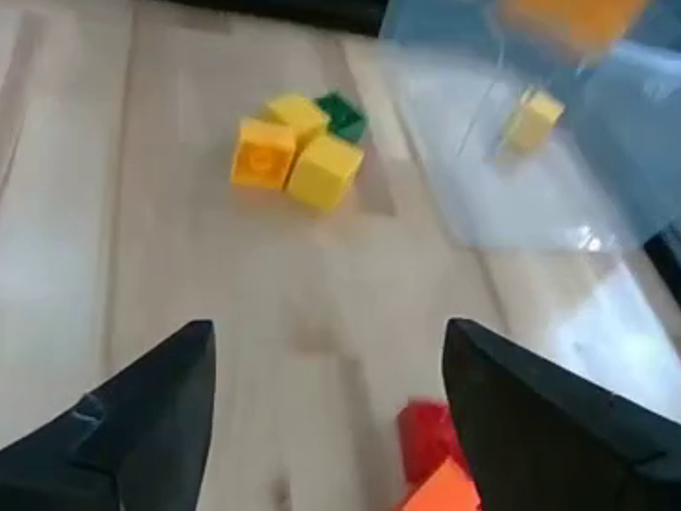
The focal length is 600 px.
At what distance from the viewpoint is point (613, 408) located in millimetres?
76

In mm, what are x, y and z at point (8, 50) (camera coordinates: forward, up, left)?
(355, 128, 207)

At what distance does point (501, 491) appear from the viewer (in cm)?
8.9

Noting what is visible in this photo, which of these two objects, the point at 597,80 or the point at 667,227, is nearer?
the point at 597,80

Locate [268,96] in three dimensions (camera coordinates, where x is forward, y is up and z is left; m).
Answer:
(0.409, 0.109, 0.050)

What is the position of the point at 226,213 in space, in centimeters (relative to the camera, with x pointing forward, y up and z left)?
(33.0, 2.4, 6.4)

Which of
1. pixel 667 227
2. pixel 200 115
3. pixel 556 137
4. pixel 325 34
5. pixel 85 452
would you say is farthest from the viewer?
pixel 325 34

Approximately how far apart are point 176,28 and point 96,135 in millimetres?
135

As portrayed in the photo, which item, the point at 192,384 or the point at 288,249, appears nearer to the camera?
the point at 192,384

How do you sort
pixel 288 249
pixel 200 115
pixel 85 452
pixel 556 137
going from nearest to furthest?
1. pixel 85 452
2. pixel 556 137
3. pixel 288 249
4. pixel 200 115

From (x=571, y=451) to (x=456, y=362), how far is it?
0.107ft

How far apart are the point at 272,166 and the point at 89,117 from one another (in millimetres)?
113

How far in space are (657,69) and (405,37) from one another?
0.710 ft

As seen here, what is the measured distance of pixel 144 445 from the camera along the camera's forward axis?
63 millimetres

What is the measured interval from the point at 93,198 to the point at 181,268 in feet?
0.21

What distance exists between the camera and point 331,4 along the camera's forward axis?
0.49 metres

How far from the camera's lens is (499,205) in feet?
1.15

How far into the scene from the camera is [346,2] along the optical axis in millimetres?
506

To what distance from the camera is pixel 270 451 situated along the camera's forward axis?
25.3 centimetres

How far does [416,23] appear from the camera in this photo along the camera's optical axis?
422 mm

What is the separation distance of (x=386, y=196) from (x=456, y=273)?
0.218 ft

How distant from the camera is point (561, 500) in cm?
7.4
